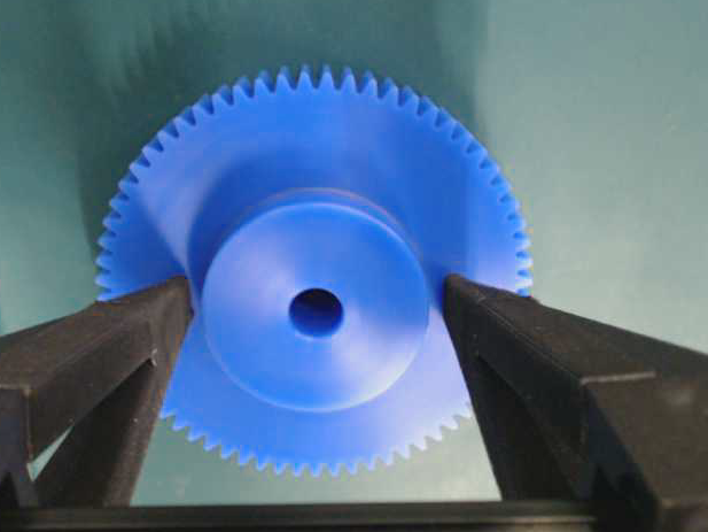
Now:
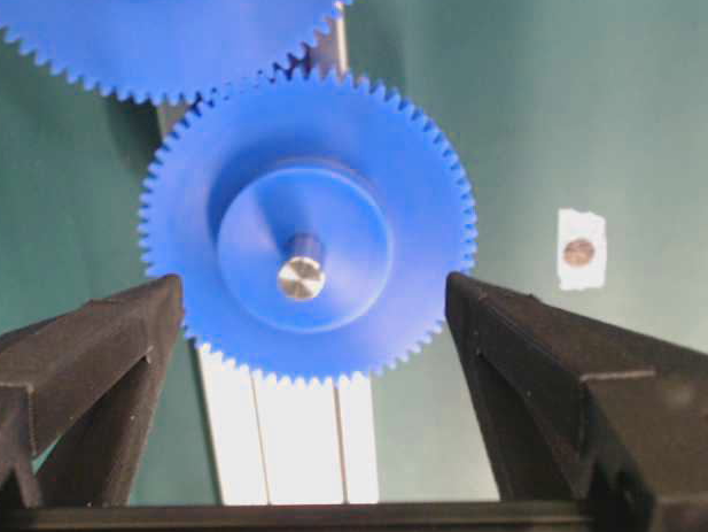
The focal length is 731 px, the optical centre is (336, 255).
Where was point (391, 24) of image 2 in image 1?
out of view
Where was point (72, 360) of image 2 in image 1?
on the gripper
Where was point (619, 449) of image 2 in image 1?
on the gripper
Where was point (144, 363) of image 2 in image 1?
on the gripper
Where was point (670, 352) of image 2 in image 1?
on the gripper
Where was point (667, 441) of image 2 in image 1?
on the gripper
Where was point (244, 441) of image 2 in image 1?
out of view
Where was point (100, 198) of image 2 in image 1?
out of view
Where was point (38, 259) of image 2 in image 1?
out of view
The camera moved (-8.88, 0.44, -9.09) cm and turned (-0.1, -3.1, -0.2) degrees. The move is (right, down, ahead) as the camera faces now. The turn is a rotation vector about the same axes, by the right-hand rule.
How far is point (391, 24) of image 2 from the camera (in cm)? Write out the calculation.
Match in image 1: out of view, so can't triangulate
Estimated depth: about 25.1 cm
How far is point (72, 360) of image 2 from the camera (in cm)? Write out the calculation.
Match in image 1: it moves with the camera, so can't triangulate
Estimated depth: about 11.1 cm
